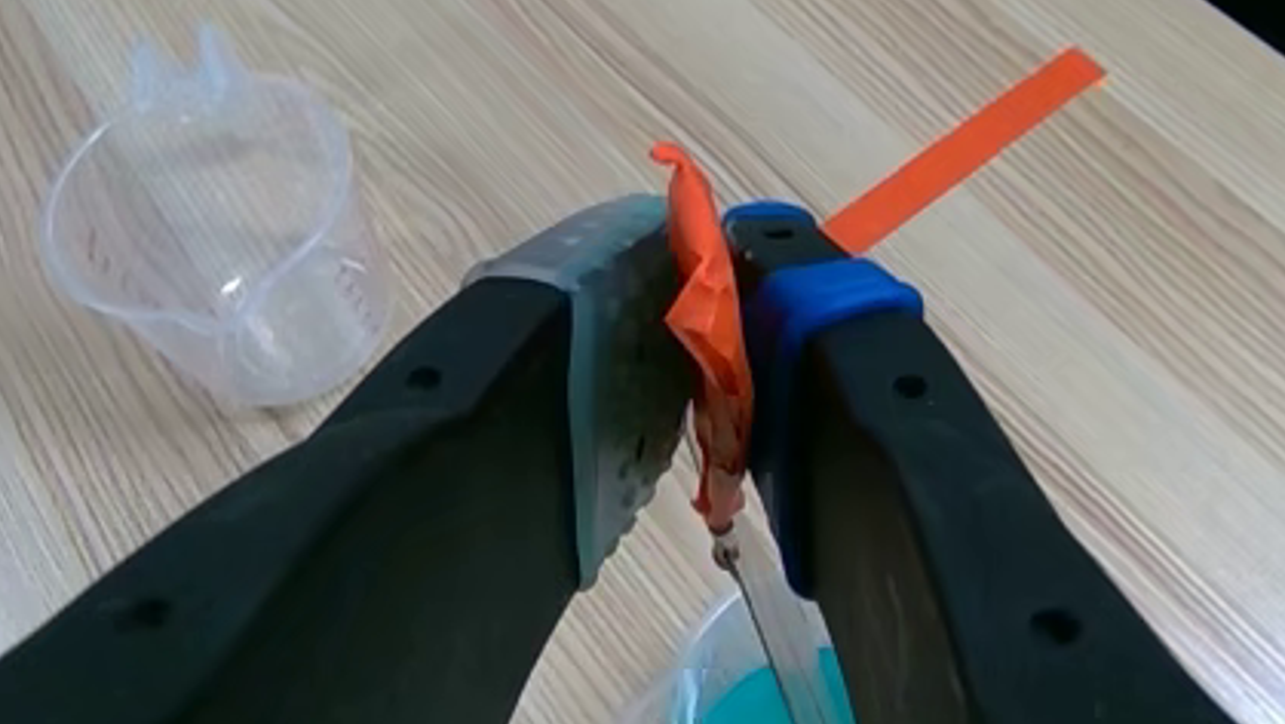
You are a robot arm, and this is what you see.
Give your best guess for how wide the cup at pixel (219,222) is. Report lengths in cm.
I'd estimate 11.4 centimetres.

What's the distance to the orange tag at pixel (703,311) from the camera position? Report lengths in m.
That's 0.110 metres.

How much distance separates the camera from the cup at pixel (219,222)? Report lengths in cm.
That's 46.9 centimetres.

